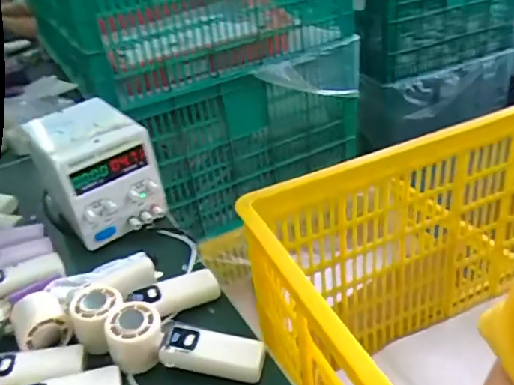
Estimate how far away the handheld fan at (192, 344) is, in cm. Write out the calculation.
Edges: (104, 335), (264, 346)
Actual size ~ 16.8 cm
Apparent size = sqrt((264 - 104)**2 + (346 - 335)**2) = 160 px
Focal length ~ 500 px
Distance = focal length * actual size / apparent size = 500 * 16.8 / 160 = 52.5 cm
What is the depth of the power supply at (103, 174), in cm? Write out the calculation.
Edges: (72, 105), (128, 232)
Actual size ~ 20.5 cm
Apparent size = sqrt((128 - 72)**2 + (232 - 105)**2) = 139 px
Distance = focal length * actual size / apparent size = 500 * 20.5 / 139 = 73.7 cm
